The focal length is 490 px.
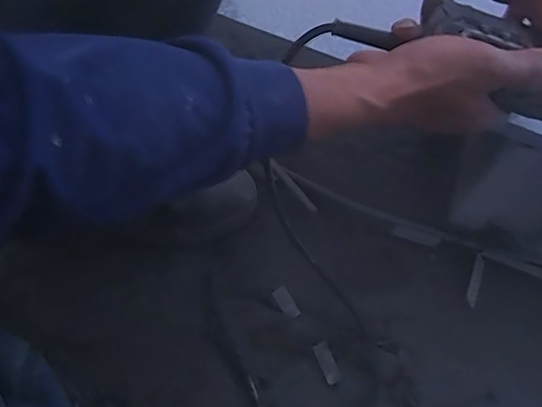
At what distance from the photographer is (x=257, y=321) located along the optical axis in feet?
1.850

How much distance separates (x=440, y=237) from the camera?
617 mm

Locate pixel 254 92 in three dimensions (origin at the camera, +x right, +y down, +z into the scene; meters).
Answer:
(-0.009, -0.065, 0.284)

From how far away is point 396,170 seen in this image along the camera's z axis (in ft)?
2.224

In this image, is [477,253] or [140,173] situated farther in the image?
[477,253]

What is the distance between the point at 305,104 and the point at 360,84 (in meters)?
0.042

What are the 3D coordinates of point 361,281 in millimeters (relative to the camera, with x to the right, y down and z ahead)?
(111, 96, 601)

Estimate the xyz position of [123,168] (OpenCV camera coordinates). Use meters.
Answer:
(-0.076, -0.018, 0.252)

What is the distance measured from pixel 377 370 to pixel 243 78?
388 millimetres

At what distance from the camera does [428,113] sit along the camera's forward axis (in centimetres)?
33.2

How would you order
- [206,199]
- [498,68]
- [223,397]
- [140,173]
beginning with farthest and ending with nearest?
[206,199], [223,397], [498,68], [140,173]

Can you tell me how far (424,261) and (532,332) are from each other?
5.60 inches

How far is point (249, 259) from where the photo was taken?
1.947 feet

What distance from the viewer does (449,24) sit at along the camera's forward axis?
0.334m

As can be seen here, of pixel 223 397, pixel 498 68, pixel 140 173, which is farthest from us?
pixel 223 397

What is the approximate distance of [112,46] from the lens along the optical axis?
0.268 metres

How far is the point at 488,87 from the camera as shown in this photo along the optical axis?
31.9cm

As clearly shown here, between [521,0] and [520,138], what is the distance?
17.0 cm

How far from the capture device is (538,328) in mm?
571

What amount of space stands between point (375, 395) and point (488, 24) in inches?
15.25

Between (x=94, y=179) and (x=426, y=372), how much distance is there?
44.6 cm

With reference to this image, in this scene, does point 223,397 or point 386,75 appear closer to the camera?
point 386,75

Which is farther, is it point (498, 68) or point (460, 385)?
point (460, 385)
